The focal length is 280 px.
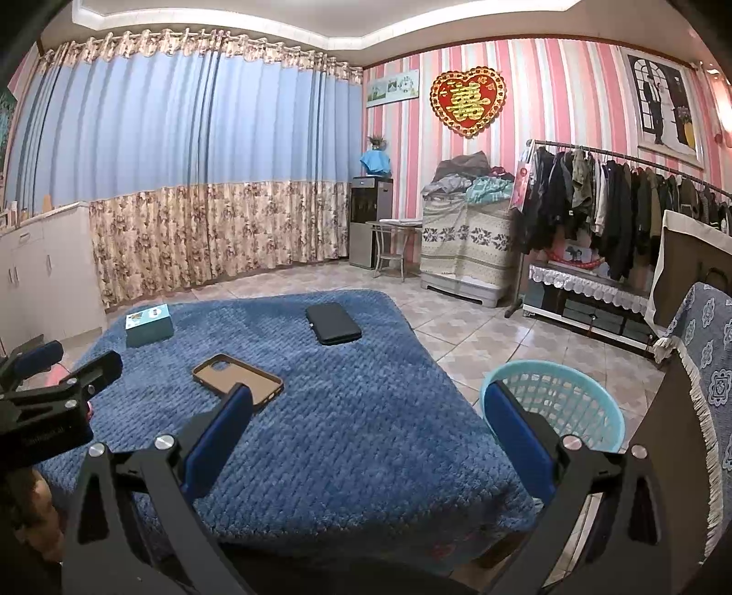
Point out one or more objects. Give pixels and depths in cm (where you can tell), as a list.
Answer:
- light blue plastic basket [556, 403]: 41.3 cm
- blue knitted cover [366, 449]: 28.6 cm
- brown phone case [237, 378]
- covered chair [705, 366]
- black case [333, 323]: 55.1 cm
- teal box [150, 325]: 44.6 cm

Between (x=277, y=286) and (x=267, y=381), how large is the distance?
7.142ft

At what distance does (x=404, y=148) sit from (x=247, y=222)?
185.2 centimetres

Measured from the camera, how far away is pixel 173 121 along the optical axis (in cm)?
163.3

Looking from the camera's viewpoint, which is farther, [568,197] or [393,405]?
[568,197]

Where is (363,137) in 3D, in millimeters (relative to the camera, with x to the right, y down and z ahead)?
(-38, -2013, 3088)

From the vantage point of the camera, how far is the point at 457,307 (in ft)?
6.878

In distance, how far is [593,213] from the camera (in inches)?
52.75

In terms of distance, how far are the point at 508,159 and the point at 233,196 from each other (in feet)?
8.368

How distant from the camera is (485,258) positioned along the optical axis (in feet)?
6.610

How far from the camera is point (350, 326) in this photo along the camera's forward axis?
542 millimetres

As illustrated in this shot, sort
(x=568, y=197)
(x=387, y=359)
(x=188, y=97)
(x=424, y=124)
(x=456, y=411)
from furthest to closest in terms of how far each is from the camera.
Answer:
(x=424, y=124)
(x=188, y=97)
(x=568, y=197)
(x=387, y=359)
(x=456, y=411)

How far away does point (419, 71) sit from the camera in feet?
7.591

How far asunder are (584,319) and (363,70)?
3.725 meters

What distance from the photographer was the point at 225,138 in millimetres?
2054

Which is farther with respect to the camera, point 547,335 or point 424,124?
point 424,124

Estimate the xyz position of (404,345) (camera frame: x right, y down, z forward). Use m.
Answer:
(0.067, 0.081, 0.500)

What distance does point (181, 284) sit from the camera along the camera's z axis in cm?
216.5
